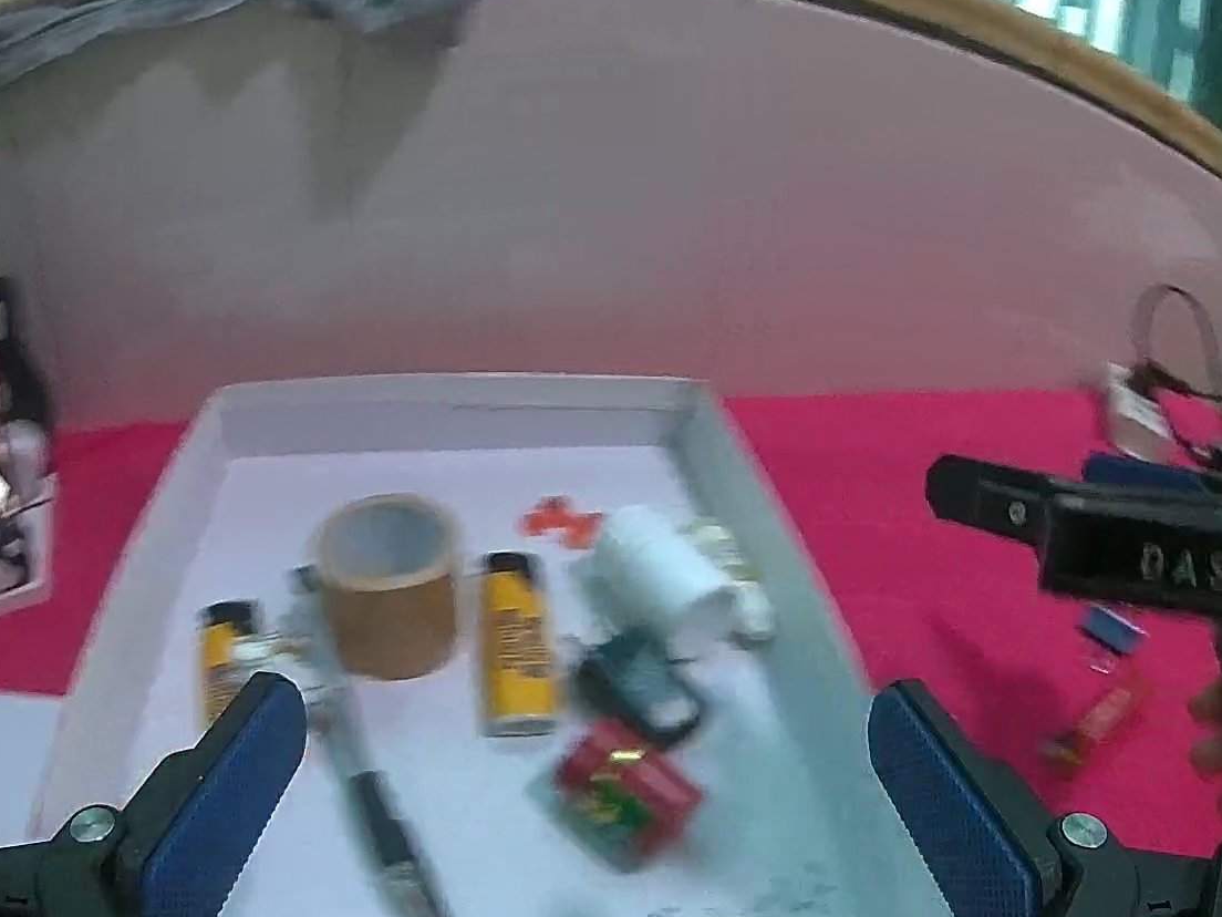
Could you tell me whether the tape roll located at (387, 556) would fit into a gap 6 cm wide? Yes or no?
yes
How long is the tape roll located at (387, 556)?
6.6 cm
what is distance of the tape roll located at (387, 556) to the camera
22.3 cm
